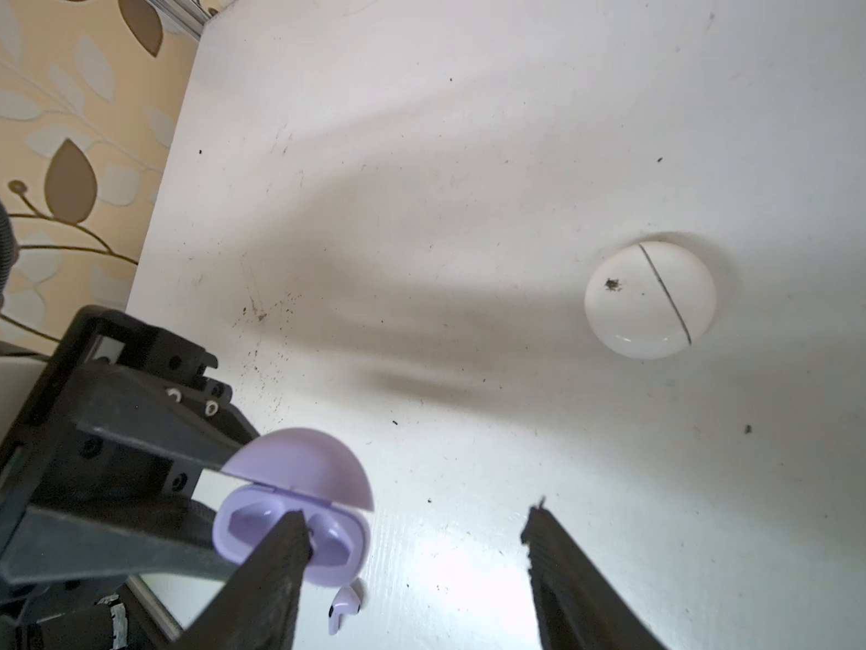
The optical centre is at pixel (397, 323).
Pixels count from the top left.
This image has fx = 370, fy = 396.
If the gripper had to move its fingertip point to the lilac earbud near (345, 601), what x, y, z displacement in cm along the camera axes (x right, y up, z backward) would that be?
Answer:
[-4.2, -11.0, -13.1]
